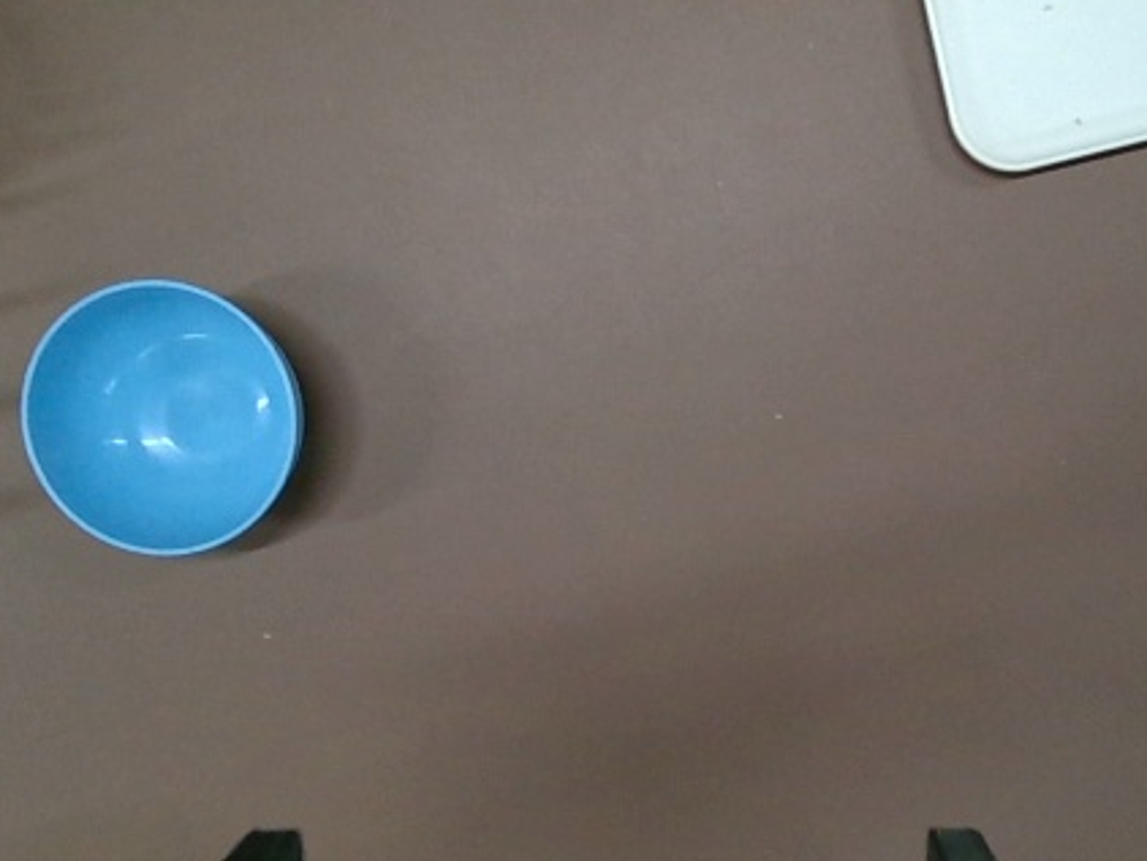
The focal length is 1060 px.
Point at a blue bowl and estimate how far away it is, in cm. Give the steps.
Pixel: (161, 403)
Edge pixels: (59, 317), (259, 517)
Span in the image = √((259 − 59)² + (517 − 317)²) = 283 px
True span ≈ 13.4 cm
Distance from the camera = focal length × true span / span in the image = 1060 × 13.4 / 283 = 50.2 cm
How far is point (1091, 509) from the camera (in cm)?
56.4
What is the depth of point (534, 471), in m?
0.563
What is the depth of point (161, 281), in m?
0.553
